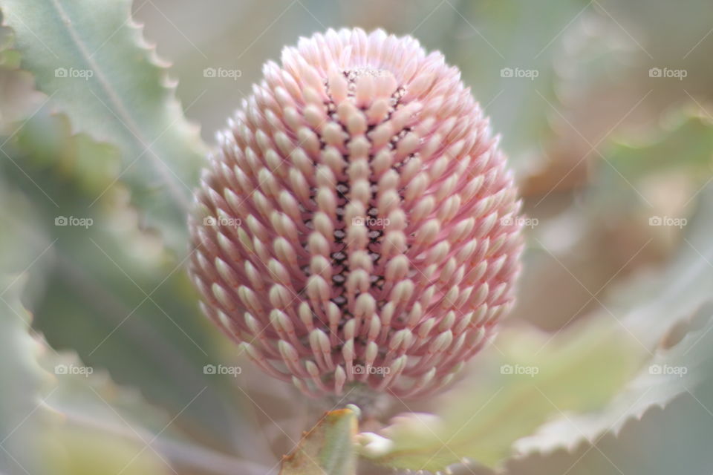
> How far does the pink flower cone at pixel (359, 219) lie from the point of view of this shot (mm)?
About 246 mm.
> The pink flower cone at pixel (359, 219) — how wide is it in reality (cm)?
Around 7.3 cm across.
